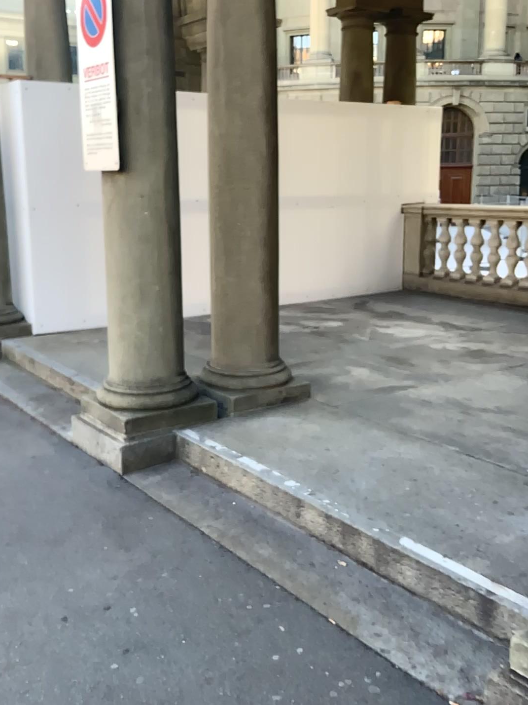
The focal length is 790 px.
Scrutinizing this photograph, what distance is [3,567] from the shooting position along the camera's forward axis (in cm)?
317

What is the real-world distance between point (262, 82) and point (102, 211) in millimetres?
1161

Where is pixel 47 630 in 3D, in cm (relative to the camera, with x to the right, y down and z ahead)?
(-74, 94, 272)

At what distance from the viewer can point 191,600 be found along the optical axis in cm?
289

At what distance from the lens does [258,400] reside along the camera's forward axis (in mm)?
4668

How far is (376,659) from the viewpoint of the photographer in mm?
2530

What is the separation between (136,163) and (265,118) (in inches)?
33.2

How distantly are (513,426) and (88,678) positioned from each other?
2636 mm

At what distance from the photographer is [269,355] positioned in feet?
15.6

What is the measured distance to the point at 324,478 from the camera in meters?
3.63

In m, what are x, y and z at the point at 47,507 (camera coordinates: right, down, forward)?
(-1.01, 0.72, 3.71)

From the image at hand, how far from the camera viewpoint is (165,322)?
4310mm

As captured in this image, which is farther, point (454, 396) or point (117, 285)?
point (454, 396)

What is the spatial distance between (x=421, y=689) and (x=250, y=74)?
3270mm

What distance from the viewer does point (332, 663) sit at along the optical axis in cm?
252

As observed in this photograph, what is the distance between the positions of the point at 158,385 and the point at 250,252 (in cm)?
94

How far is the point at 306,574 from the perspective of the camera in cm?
306

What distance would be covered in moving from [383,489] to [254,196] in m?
1.90

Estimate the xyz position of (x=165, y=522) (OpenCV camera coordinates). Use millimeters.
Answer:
(-436, 753, 3531)
